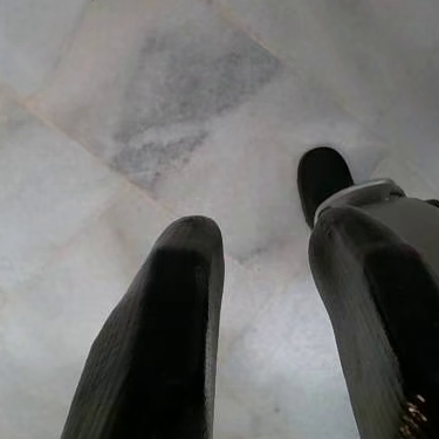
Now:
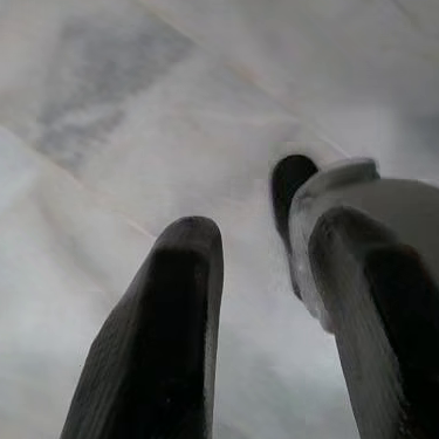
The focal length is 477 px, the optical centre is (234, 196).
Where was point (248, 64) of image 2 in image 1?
[339, 89]
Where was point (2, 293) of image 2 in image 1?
[69, 317]
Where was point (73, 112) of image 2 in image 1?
[153, 131]
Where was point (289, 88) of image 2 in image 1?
[378, 114]
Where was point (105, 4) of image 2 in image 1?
[192, 19]
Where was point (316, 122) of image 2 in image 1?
[404, 148]
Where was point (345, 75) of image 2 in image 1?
[434, 103]
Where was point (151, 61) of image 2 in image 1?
[239, 81]
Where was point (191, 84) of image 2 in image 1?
[279, 106]
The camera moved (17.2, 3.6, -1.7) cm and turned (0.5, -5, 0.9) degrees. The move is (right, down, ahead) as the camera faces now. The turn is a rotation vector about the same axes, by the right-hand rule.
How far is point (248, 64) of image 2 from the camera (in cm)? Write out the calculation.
Match in image 1: (339, 89)
Lens distortion: small
Corrected for the turn = (339, 89) rotated by (-0.5, 5, -0.9) degrees = (382, 89)
Parallax in x = 382 - 248 = 134 px
Pixels from centre = 382 - 234 = 148 px
Depth = (focal length * move right - pixels from centre * move ahead) / parallax = (477 * 17.2 - 148 * (-1.7)) / 134 = (8204.4 - (-251.6)) / 134 = 8456 / 134 = 63.1 cm
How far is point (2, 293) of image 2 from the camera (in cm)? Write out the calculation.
Match in image 1: (69, 317)
Lens distortion: small
Corrected for the turn = (69, 317) rotated by (-0.5, 5, -0.9) degrees = (116, 320)
Parallax in x = 116 - 2 = 114 px
Pixels from centre = 116 - 234 = -118 px
Depth = (focal length * move right - pixels from centre * move ahead) / parallax = (477 * 17.2 - (-118) * (-1.7)) / 114 = (8204.4 - 200.6) / 114 = 8003.8 / 114 = 70.2 cm
